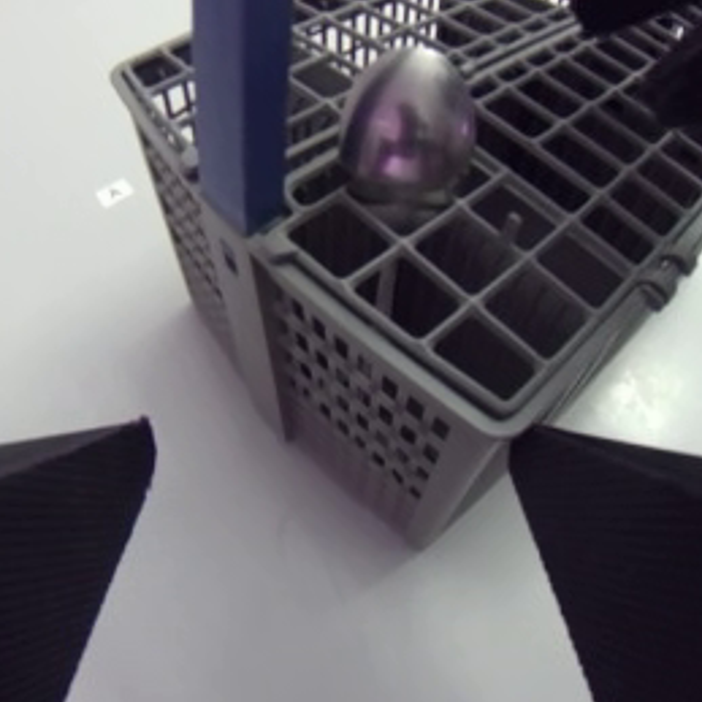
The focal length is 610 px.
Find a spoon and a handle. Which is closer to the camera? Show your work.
Spoon: pixel (405, 117), depth ≈ 11.5 cm
Handle: pixel (250, 9), depth ≈ 8.9 cm
Compare the depths: 8.9 < 11.5
Answer: handle
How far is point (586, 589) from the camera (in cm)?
7.9
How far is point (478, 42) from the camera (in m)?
0.17
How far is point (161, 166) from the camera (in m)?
0.16
